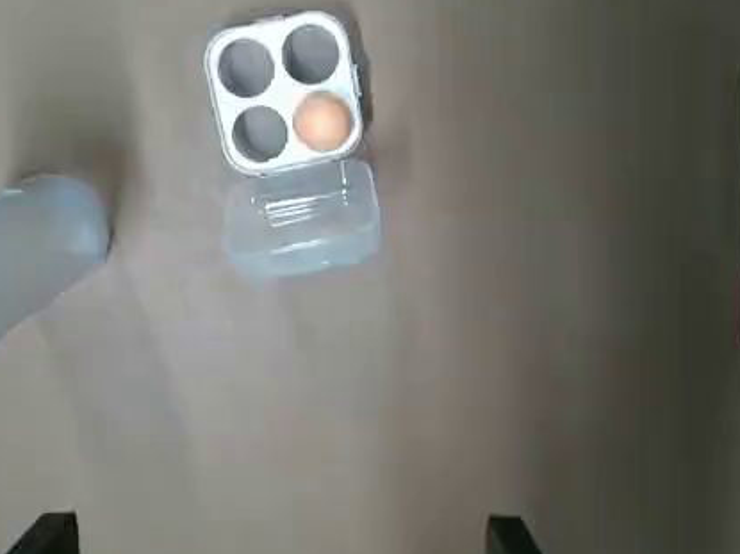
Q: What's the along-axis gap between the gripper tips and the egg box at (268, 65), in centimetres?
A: Something like 36.9 cm.
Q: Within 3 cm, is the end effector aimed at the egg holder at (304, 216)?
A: No.
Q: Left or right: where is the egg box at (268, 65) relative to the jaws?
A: The egg box at (268, 65)? left.
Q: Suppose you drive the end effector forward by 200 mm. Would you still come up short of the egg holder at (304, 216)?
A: Yes.
